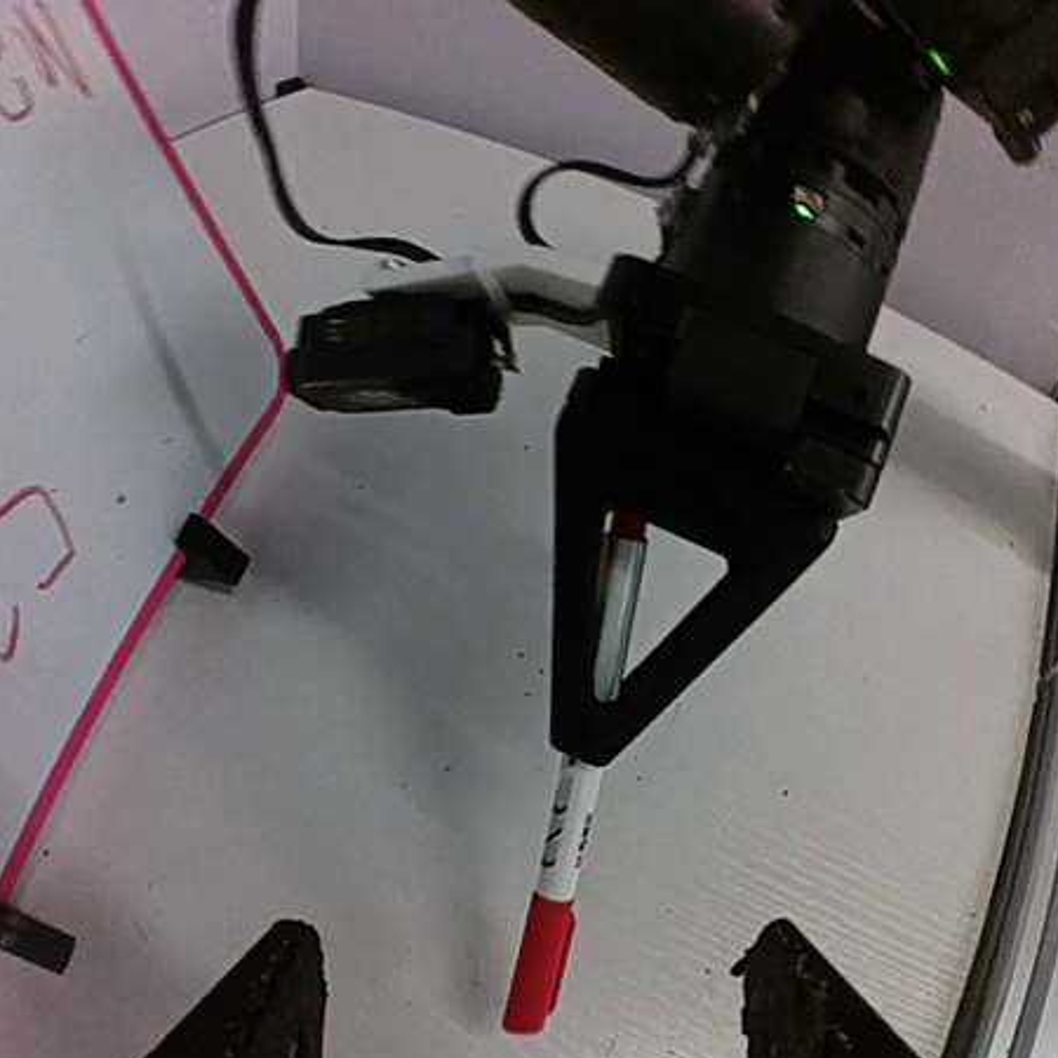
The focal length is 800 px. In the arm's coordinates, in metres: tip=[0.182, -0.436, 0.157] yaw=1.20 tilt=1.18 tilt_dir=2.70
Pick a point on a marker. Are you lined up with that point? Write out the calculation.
Marker: pixel (553, 918)
Going straight down, the gripper lands at: (457, 1056)
Offset right in the picture ≈ 0.020 m
Offset up in the picture ≈ 0.032 m
Picture right, in the arm's axes = (cos(yaw), sin(yaw)) = (cos(1.20), sin(1.20)) = (0.362, 0.932)
Picture up, in the arm's axes = (-sin(yaw), cos(yaw)) = (-0.932, 0.362)
Move = offset right * picture right + offset up * picture up = 0.020 * (0.362, 0.932) + 0.032 * (-0.932, 0.362) = (-0.023, 0.030) m
Target = tip + move = (0.182, -0.436) + (-0.023, 0.030) = (0.159, -0.406) m
Distance to move = sqrt((-0.023)^2 + 0.030^2) = 0.038 m
Lined up (within 0.02 m)? 0.038 >= 0.02, so no
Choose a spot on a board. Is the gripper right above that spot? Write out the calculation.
Board: pixel (48, 351)
Going straight down, the gripper lands at: (457, 1056)
Offset right in the picture ≈ -0.152 m
Offset up in the picture ≈ 0.168 m
Picture right, in the arm's axes = (cos(yaw), sin(yaw)) = (cos(1.20), sin(1.20)) = (0.362, 0.932)
Picture up, in the arm's axes = (-sin(yaw), cos(yaw)) = (-0.932, 0.362)
Move = offset right * picture right + offset up * picture up = -0.152 * (0.362, 0.932) + 0.168 * (-0.932, 0.362) = (-0.212, -0.081) m
Target = tip + move = (0.182, -0.436) + (-0.212, -0.081) = (-0.030, -0.517) m
Distance to move = sqrt((-0.212)^2 + (-0.081)^2) = 0.227 m
Lined up (within 0.02 m)? 0.227 >= 0.02, so no
